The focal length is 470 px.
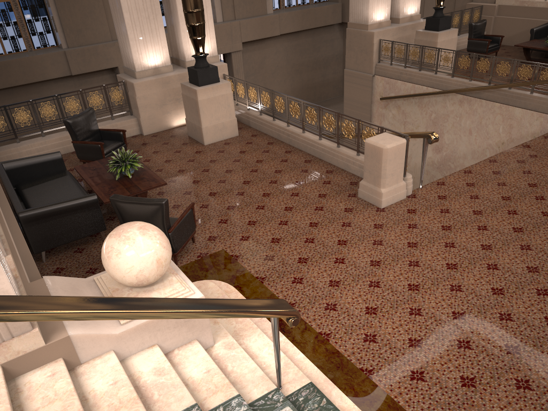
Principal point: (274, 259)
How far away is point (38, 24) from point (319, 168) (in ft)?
37.2

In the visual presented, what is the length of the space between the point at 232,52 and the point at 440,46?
8.16 metres

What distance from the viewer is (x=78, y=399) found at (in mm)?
2759

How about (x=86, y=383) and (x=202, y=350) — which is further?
(x=202, y=350)

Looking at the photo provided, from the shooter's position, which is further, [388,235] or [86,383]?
[388,235]

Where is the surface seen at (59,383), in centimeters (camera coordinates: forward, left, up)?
(286, 130, -76)

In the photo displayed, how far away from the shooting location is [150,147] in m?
8.49

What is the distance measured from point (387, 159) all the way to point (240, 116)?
436 cm

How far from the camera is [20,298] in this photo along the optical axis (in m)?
2.19

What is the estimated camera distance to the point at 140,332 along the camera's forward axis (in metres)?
3.33

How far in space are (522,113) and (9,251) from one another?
885 cm

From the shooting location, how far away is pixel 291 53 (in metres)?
18.4

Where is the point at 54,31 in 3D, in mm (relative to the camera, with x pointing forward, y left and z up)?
(13874, 6449, 6703)

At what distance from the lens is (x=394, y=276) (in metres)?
4.85

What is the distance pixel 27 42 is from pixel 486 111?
1265cm

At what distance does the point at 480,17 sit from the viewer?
1340 centimetres

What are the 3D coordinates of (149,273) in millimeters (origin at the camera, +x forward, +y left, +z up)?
(3344, 886, -100)

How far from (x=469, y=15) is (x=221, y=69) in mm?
8097

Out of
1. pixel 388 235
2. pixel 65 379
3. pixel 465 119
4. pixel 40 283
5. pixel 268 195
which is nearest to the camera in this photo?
pixel 65 379

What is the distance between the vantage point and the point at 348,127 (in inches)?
269

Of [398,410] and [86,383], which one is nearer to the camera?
[86,383]

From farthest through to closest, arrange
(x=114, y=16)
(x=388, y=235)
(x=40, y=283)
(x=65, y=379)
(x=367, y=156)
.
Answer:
(x=114, y=16) → (x=367, y=156) → (x=388, y=235) → (x=40, y=283) → (x=65, y=379)

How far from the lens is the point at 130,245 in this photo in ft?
10.7
